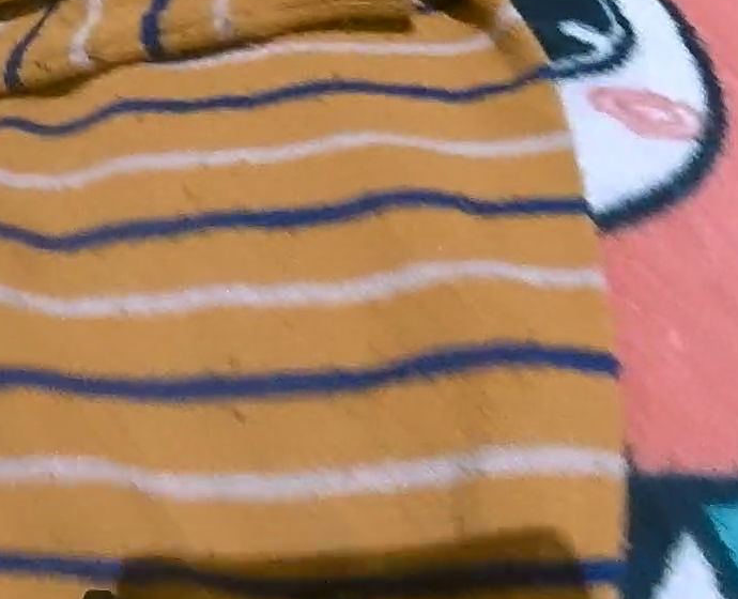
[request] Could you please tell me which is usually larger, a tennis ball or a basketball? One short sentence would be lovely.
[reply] A basketball is larger than a tennis ball.
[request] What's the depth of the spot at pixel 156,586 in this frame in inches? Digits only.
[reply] 4.4
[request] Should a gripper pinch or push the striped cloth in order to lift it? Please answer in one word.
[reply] Pinch
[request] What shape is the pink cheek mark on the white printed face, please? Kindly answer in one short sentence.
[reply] The pink cheek mark is oval.
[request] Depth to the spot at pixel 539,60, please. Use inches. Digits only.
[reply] 6.8
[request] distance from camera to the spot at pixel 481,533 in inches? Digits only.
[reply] 4.7
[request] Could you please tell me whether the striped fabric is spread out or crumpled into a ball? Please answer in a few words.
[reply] Mostly spread out
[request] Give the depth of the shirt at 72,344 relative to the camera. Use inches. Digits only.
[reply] 5.3
